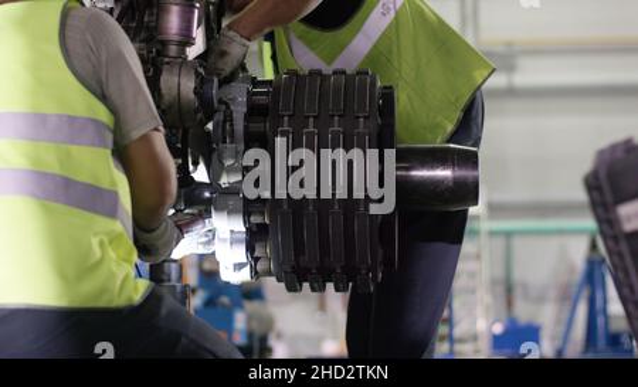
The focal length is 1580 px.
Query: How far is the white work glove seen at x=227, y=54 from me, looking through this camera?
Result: approximately 3.98 m
